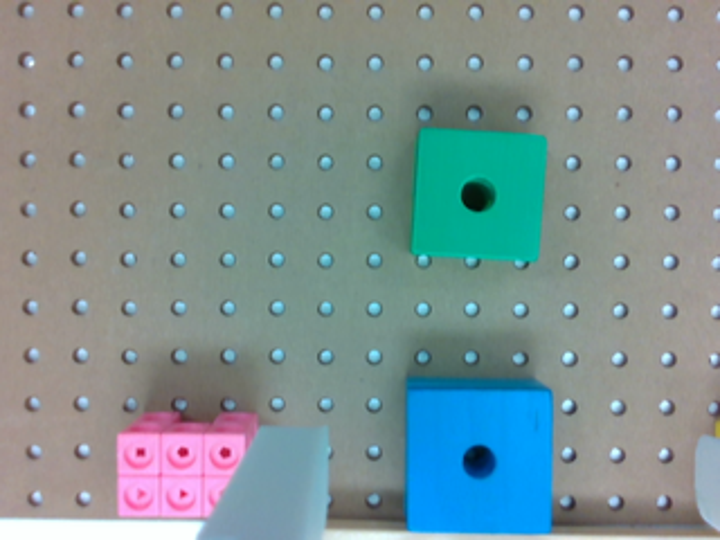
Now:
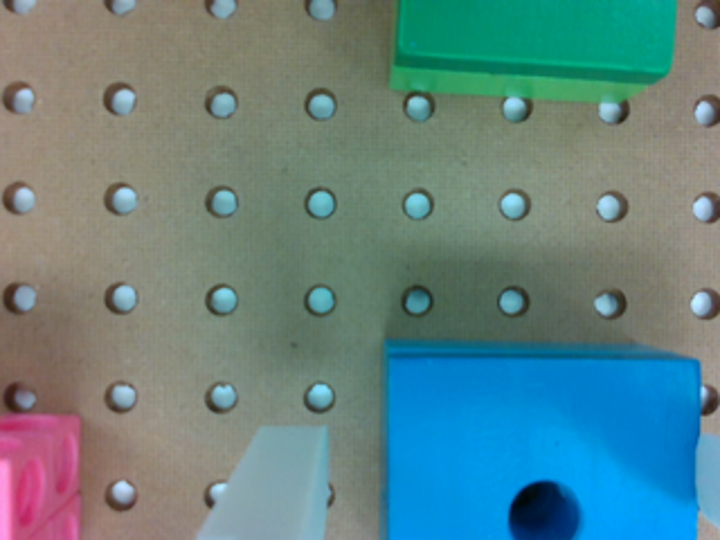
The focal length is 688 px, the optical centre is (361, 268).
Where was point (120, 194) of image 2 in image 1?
[275, 305]
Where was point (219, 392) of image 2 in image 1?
[324, 402]
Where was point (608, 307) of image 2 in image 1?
[519, 360]
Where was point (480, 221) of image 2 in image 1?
[454, 317]
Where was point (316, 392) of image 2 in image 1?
[372, 402]
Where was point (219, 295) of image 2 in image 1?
[323, 354]
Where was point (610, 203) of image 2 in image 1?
[520, 307]
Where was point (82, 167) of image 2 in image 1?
[258, 293]
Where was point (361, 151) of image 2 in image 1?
[394, 283]
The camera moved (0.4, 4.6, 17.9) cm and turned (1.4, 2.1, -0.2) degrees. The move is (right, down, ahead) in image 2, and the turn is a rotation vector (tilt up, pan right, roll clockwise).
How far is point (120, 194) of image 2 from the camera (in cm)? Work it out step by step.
In image 1: (275, 305)
Lens distortion: small
Corrected for the turn = (275, 305) rotated by (-1.4, -2.1, 0.2) degrees = (249, 322)
Shift in x = 249 - 120 = 129 px
Pixels from centre = 249 - 361 = -112 px
Depth = (focal length · move right - pixels from centre · move ahead) / shift = (688 · 0.4 - (-112) · 17.9) / 129 = (275.2 - (-2004.8)) / 129 = 2280 / 129 = 17.7 cm
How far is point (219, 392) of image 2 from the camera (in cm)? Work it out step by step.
In image 1: (324, 402)
Lens distortion: small
Corrected for the turn = (324, 402) rotated by (-1.4, -2.1, 0.2) degrees = (298, 420)
Shift in x = 298 - 219 = 79 px
Pixels from centre = 298 - 361 = -63 px
Depth = (focal length · move right - pixels from centre · move ahead) / shift = (688 · 0.4 - (-63) · 17.9) / 79 = (275.2 - (-1127.7)) / 79 = 1402.9 / 79 = 17.8 cm
